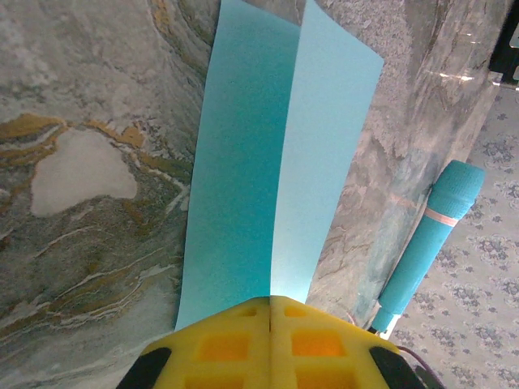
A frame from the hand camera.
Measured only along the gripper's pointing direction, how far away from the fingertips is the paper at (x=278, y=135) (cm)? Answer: 3.6 cm
